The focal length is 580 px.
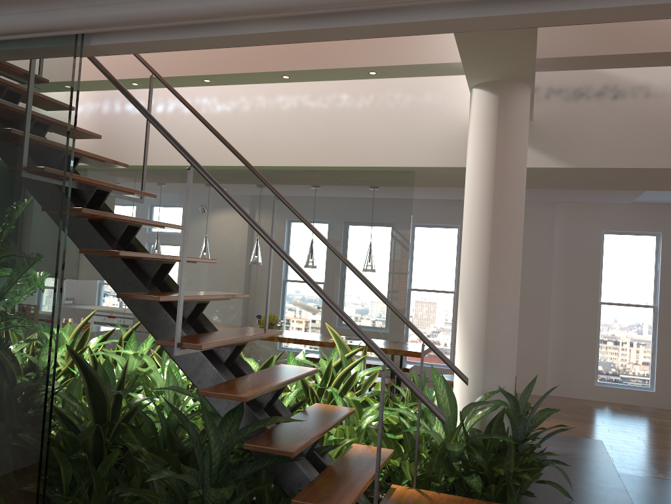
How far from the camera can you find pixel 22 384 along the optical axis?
2.10 m

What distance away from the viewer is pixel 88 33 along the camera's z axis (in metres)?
2.18

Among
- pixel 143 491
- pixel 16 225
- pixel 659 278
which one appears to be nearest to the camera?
pixel 143 491

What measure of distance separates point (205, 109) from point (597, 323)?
20.2 feet

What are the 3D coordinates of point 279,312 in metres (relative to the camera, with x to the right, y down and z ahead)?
(-0.43, 0.46, 4.48)

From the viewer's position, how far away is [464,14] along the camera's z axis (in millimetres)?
1743

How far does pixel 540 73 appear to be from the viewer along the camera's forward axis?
384cm

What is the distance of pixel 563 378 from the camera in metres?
8.08

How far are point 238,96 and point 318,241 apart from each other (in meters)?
1.29

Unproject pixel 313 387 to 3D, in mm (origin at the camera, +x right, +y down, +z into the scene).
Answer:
(-139, 854, 3669)

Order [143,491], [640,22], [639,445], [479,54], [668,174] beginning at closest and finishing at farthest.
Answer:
1. [143,491]
2. [479,54]
3. [640,22]
4. [668,174]
5. [639,445]

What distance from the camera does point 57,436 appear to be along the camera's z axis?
2588 millimetres

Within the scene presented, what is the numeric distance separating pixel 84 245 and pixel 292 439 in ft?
4.34

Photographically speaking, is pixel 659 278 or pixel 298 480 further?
pixel 659 278

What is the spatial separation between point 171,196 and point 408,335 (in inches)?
198

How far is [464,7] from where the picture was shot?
5.72 feet

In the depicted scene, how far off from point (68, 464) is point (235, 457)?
0.67 meters

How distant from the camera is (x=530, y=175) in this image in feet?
13.5

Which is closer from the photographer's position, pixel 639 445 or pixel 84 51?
pixel 84 51

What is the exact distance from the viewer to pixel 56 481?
253 centimetres

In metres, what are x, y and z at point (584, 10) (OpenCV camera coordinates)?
(0.71, -0.68, 1.65)

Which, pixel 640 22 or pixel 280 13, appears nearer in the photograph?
pixel 280 13

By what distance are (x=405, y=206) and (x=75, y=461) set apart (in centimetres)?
266
